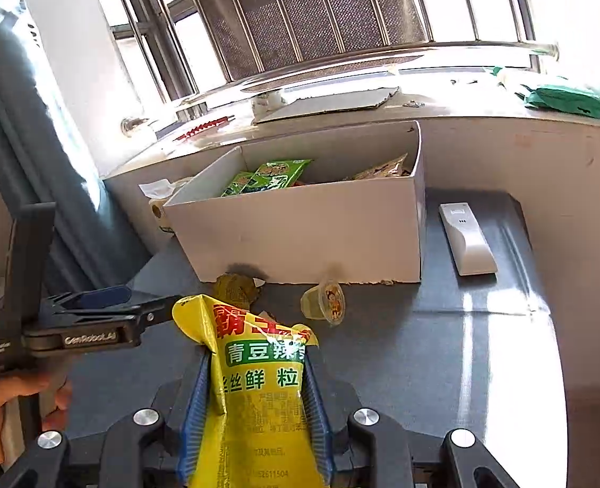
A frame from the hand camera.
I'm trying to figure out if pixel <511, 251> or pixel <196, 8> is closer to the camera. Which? pixel <511, 251>
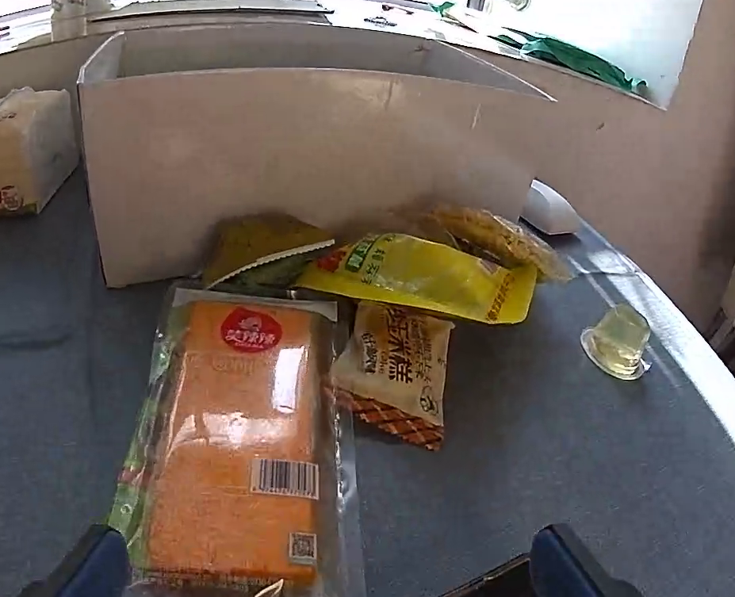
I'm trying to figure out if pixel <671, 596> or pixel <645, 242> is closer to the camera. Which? pixel <671, 596>
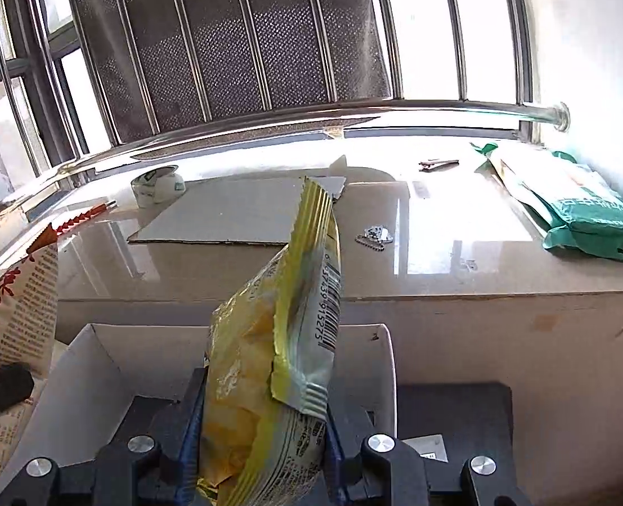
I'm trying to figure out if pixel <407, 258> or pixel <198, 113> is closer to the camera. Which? pixel <407, 258>
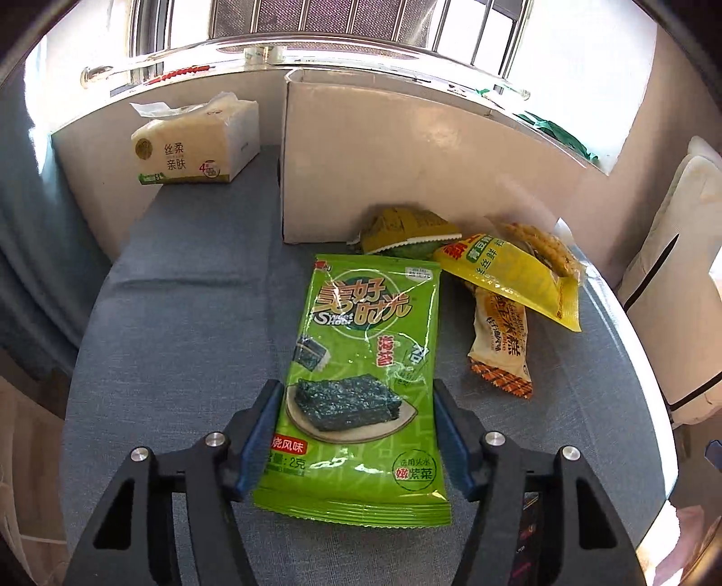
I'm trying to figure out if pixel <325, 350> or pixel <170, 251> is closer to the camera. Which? pixel <325, 350>
